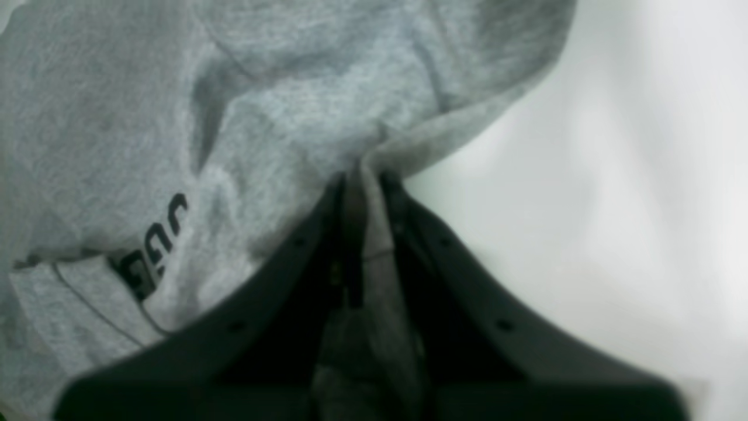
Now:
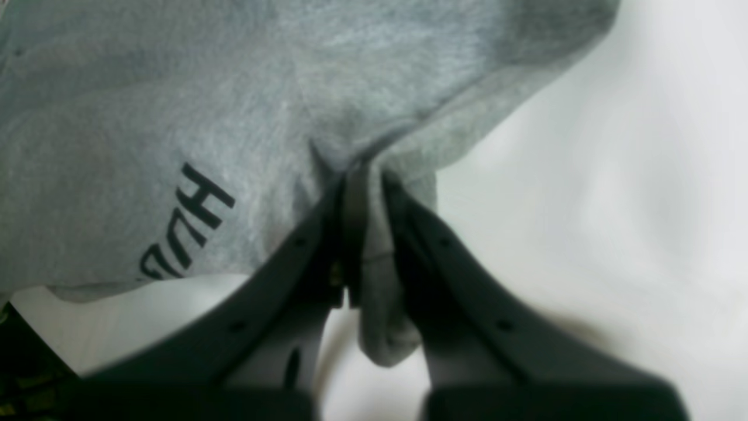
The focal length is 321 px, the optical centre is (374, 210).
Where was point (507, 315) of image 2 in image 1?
on the gripper
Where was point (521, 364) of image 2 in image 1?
on the gripper
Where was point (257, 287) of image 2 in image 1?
on the gripper
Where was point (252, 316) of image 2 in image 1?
on the gripper
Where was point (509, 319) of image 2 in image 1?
on the gripper
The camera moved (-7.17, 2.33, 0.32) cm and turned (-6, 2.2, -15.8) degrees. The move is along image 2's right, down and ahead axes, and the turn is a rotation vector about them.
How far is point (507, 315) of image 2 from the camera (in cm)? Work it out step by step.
In image 1: it moves with the camera, so can't triangulate
Estimated depth: about 6.0 cm
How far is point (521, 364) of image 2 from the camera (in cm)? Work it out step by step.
In image 1: it moves with the camera, so can't triangulate
Estimated depth: about 5.0 cm
